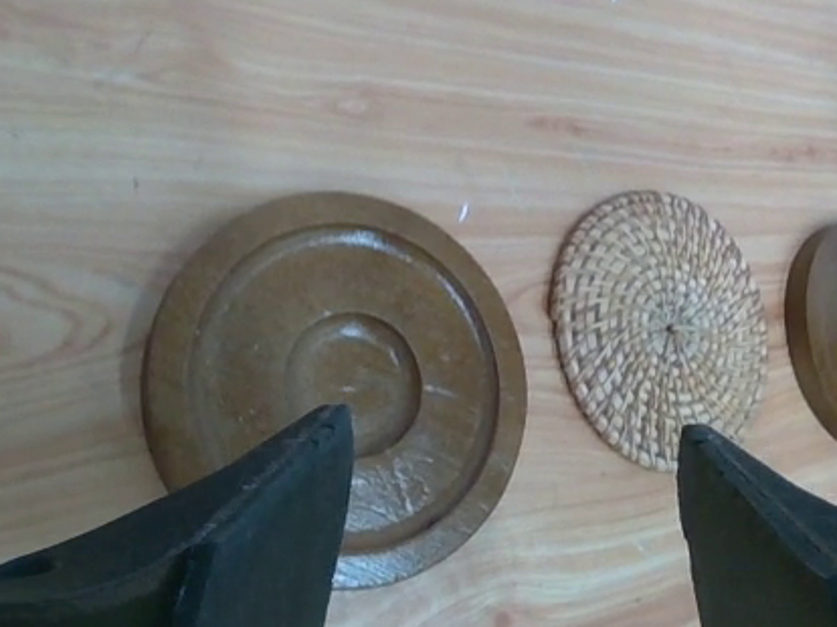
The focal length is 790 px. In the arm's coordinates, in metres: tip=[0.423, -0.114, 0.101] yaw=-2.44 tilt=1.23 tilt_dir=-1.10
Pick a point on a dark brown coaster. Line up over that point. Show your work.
Dark brown coaster: pixel (322, 298)
Where the gripper would land: (344, 473)
Offset right in the image ≈ -0.015 m
Offset up in the image ≈ 0.046 m
Image right, in the arm's axes = (cos(yaw), sin(yaw)) = (cos(-2.44), sin(-2.44)) = (-0.764, -0.645)
Image up, in the arm's axes = (-sin(yaw), cos(yaw)) = (0.645, -0.764)
Move = offset right × image right + offset up × image up = -0.015 × (-0.764, -0.645) + 0.046 × (0.645, -0.764) = (0.041, -0.025) m
New position = tip + move = (0.423, -0.114) + (0.041, -0.025) = (0.464, -0.139) m
Length of the move = √(0.041² + (-0.025)²) = 0.048 m
Lined up before the move (within 0.02 m)? 0.048 ≥ 0.02, so no
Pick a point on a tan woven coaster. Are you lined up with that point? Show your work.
Tan woven coaster: pixel (658, 312)
Where the gripper would land: (344, 473)
Offset right in the image ≈ 0.112 m
Offset up in the image ≈ 0.068 m
Image right, in the arm's axes = (cos(yaw), sin(yaw)) = (cos(-2.44), sin(-2.44)) = (-0.764, -0.645)
Image up, in the arm's axes = (-sin(yaw), cos(yaw)) = (0.645, -0.764)
Move = offset right × image right + offset up × image up = 0.112 × (-0.764, -0.645) + 0.068 × (0.645, -0.764) = (-0.042, -0.124) m
New position = tip + move = (0.423, -0.114) + (-0.042, -0.124) = (0.381, -0.238) m
Length of the move = √((-0.042)² + (-0.124)²) = 0.131 m
Lined up (within 0.02 m)? 0.131 ≥ 0.02, so no
